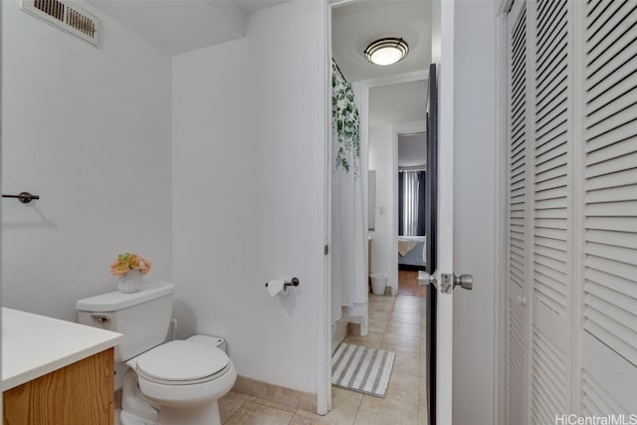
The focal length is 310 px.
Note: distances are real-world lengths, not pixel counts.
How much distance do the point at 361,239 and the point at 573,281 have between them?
179 centimetres

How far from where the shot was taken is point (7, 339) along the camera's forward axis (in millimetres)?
827

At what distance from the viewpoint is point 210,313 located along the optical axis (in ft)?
6.46

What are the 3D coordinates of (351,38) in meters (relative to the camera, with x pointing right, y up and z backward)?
(0.23, 1.22, -2.17)

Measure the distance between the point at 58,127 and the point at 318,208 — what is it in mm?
1307

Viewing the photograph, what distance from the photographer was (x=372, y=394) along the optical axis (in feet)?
6.09

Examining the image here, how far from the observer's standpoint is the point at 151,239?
1.93 m

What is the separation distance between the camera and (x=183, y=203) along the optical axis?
204 cm

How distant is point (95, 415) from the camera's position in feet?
2.63

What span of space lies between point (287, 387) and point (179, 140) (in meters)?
1.67

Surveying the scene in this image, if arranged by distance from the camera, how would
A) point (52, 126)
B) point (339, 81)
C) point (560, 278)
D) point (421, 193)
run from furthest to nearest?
1. point (421, 193)
2. point (339, 81)
3. point (52, 126)
4. point (560, 278)

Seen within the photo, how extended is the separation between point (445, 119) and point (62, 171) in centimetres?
171

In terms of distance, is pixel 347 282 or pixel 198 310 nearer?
pixel 198 310

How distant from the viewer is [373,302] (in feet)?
11.9

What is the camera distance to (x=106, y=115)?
167 centimetres

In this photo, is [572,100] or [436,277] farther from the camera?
[436,277]

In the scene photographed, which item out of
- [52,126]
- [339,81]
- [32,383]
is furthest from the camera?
[339,81]

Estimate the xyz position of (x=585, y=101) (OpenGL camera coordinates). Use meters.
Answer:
(0.65, 0.27, -0.76)

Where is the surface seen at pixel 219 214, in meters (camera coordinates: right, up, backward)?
(-0.62, -0.01, -1.95)

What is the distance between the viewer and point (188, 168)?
2031 mm

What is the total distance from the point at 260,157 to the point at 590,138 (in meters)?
1.49

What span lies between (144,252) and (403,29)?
2185 mm

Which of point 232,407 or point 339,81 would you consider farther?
point 339,81
